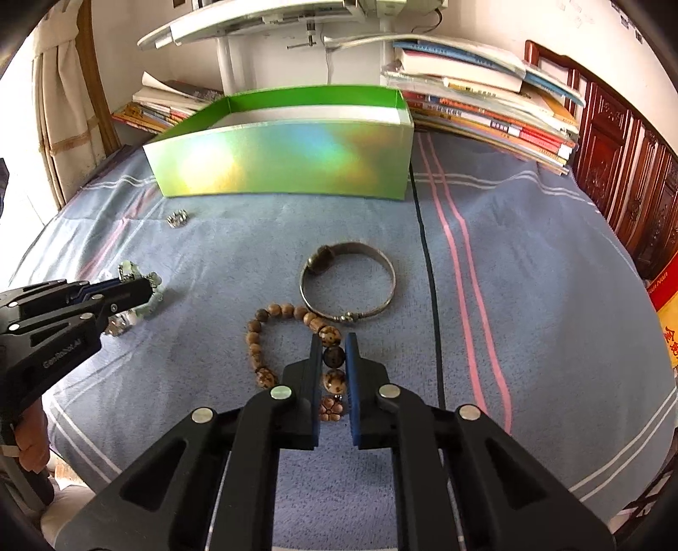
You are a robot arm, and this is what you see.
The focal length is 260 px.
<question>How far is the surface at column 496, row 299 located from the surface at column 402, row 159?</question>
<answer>Around 13.0cm.</answer>
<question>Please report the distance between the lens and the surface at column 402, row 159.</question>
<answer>Around 19.2cm.</answer>
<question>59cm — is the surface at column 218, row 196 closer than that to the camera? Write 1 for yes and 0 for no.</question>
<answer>1</answer>
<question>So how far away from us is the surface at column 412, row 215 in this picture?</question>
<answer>Around 21.3cm.</answer>
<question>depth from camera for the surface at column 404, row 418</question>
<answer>Around 6.4cm.</answer>
